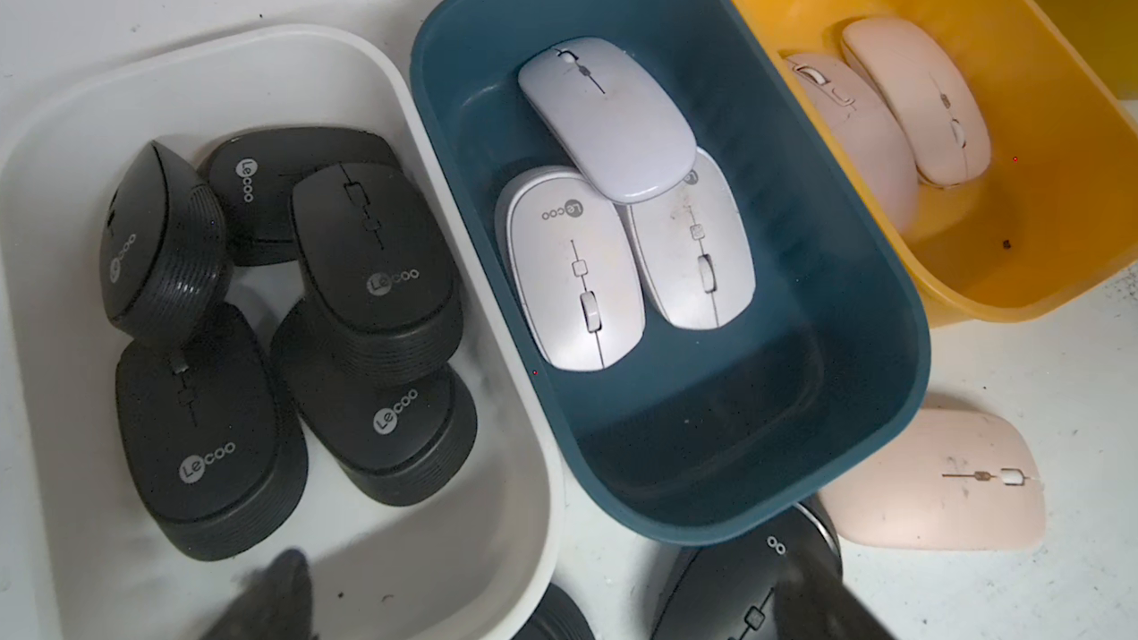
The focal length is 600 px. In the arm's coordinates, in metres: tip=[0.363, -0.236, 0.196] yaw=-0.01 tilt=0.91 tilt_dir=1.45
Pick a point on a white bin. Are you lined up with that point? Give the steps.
White bin: at (12, 152)
Spot straight below the gripper: (487, 548)
Gap right in the picture ~ -0.189 m
Gap up in the picture ~ 0.130 m
Picture right, in the arm's axes = (cos(yaw), sin(yaw)) = (cos(-0.01), sin(-0.01)) = (1.000, -0.010)
Picture up, in the arm's axes = (-sin(yaw), cos(yaw)) = (0.010, 1.000)
Move = gap right * picture right + gap up * picture up = -0.189 * (1.000, -0.010) + 0.130 * (0.010, 1.000) = (-0.188, 0.132) m
New position = tip + move = (0.363, -0.236) + (-0.188, 0.132) = (0.175, -0.104) m
Distance to move = sqrt((-0.188)**2 + 0.132**2) = 0.230 m
Lined up (within 0.02 m)? 0.230 >= 0.02, so no
